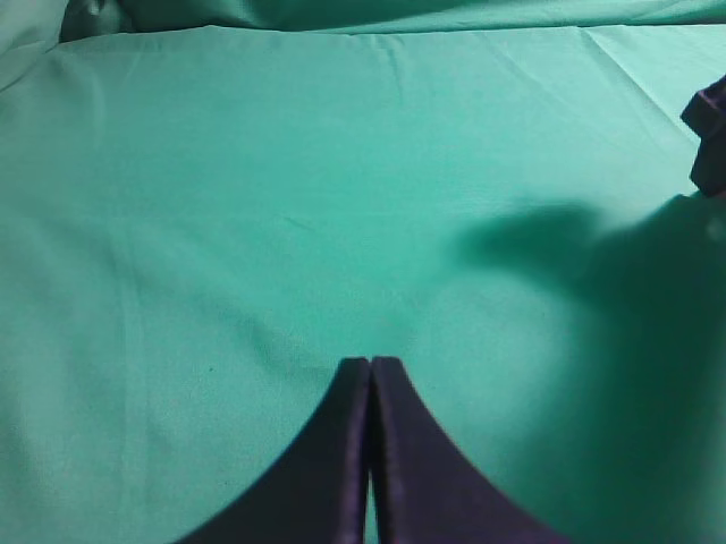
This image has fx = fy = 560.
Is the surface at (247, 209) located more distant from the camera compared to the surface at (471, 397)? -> yes
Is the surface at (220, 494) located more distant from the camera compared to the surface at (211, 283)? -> no
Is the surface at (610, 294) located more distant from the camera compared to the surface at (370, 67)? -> no
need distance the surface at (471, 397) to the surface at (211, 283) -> Just about 6.3 inches.
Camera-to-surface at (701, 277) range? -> Estimated at 12.6 inches.
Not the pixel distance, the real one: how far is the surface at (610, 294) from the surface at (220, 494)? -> It comes to 8.9 inches.
